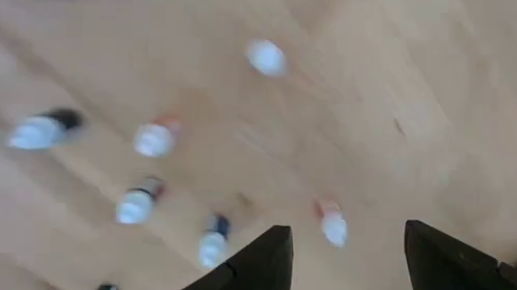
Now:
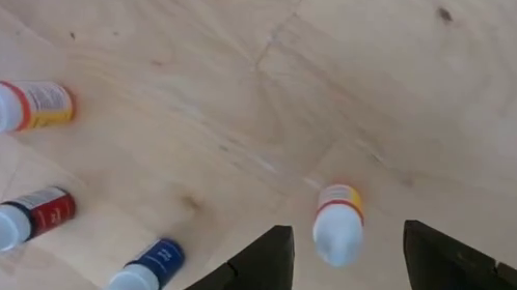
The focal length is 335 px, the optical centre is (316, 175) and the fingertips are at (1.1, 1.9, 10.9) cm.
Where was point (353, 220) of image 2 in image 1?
[343, 223]
